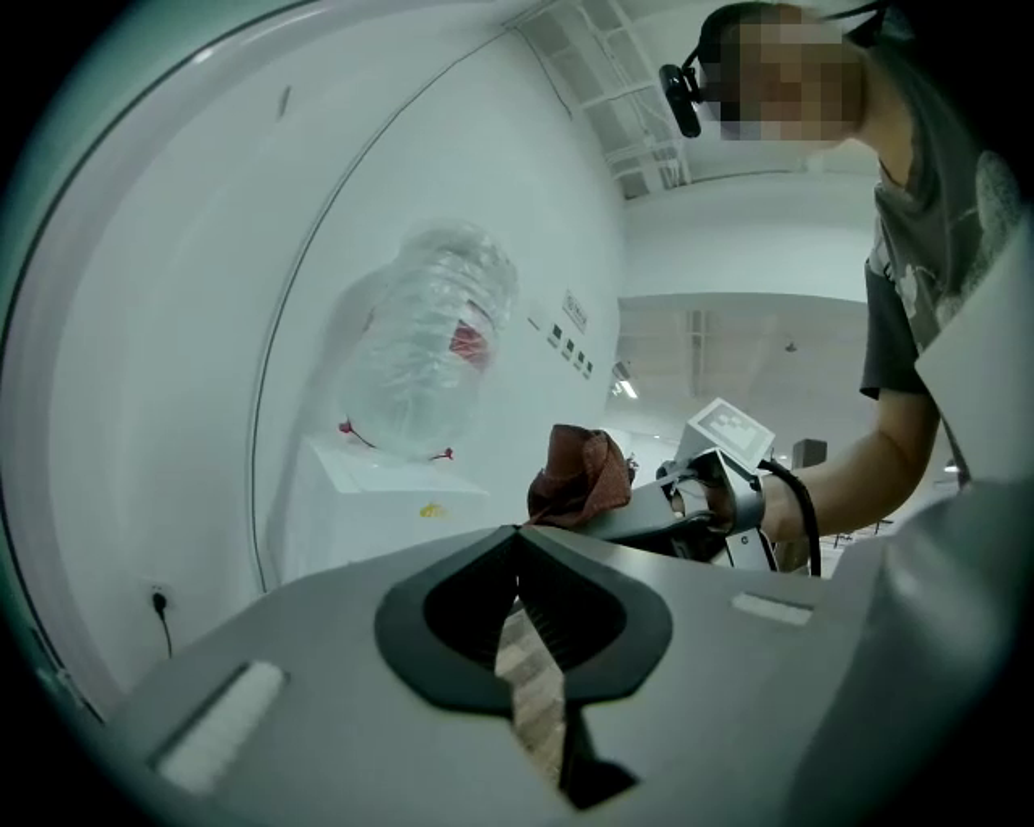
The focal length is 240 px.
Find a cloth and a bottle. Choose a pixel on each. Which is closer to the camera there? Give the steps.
Cloth: pixel (584, 480), depth ≈ 15.7 cm
Bottle: pixel (422, 357), depth ≈ 35.2 cm
Compare the depths: 15.7 < 35.2
Closer to the camera: cloth
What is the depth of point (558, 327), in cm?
106.1
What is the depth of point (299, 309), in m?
0.368
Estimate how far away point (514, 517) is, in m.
1.012
